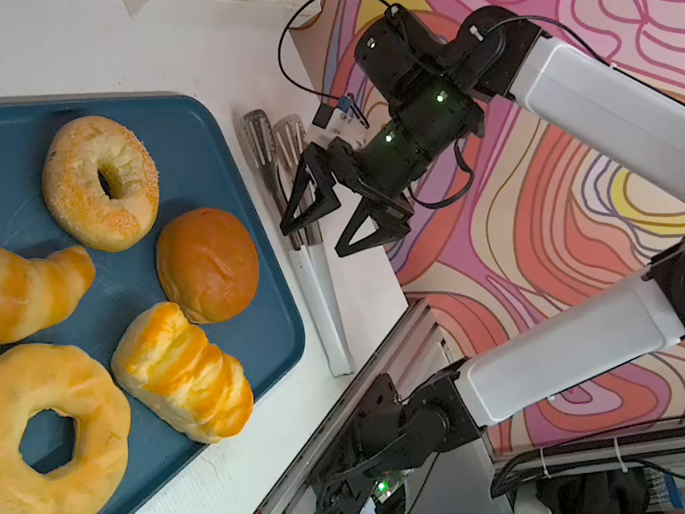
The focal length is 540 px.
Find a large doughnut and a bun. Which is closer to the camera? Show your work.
Large doughnut: at (18, 503), depth ≈ 28.7 cm
Bun: at (206, 255), depth ≈ 43.7 cm
Comparison: 28.7 < 43.7
Closer to the camera: large doughnut
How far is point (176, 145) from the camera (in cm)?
50.1
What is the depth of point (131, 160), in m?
0.410
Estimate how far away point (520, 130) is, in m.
0.725
